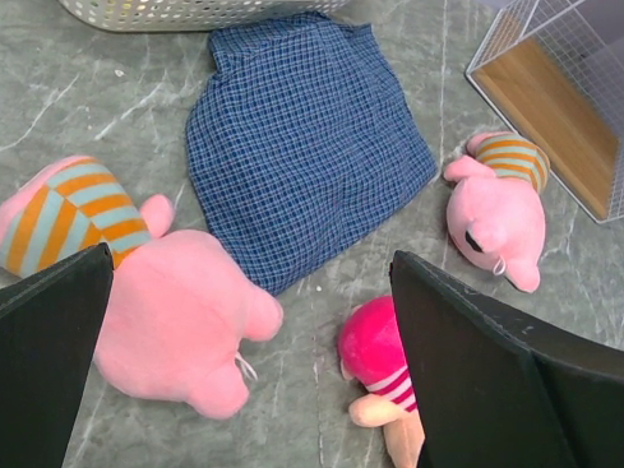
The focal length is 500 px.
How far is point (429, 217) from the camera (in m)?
0.55
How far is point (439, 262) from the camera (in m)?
0.54
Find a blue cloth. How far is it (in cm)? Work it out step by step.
Position in the image: (306, 152)
Edges: (245, 26), (345, 248)
Apparent size = sqrt((345 - 245)^2 + (248 - 26)^2) = 243 px
Actual size: about 22.8 cm
Depth = focal length * actual size / apparent size = 500 * 22.8 / 243 = 46.9 cm
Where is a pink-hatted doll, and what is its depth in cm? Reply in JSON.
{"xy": [371, 353], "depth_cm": 39.5}
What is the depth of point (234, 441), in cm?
37.4
